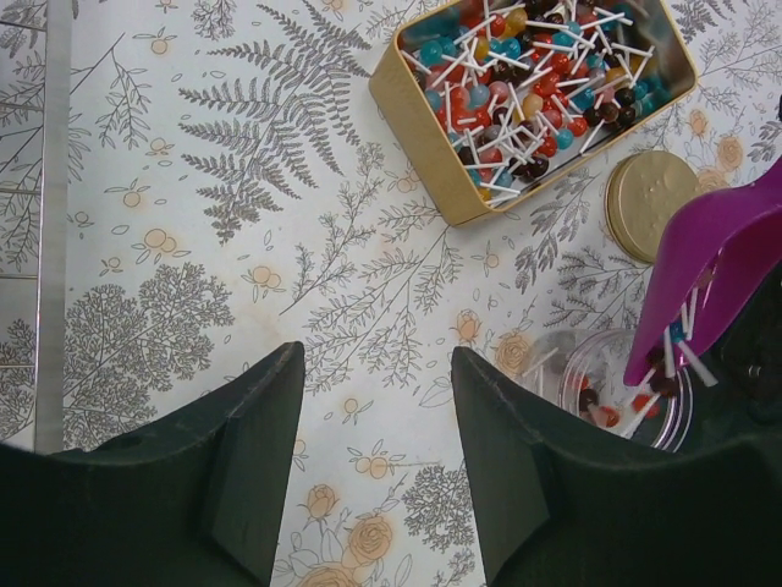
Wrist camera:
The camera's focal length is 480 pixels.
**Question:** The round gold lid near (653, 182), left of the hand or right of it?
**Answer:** Right.

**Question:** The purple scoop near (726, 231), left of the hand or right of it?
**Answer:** Right.

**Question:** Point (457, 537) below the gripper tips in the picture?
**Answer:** Yes.

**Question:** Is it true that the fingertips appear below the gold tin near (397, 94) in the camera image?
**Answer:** Yes.

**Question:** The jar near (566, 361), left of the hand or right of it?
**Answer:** Right.

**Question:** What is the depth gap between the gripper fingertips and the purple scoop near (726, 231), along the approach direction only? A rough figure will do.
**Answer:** About 8 cm.

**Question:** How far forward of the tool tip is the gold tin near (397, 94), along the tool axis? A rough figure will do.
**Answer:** About 18 cm.

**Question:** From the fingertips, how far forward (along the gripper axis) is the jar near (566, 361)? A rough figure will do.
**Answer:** About 10 cm.

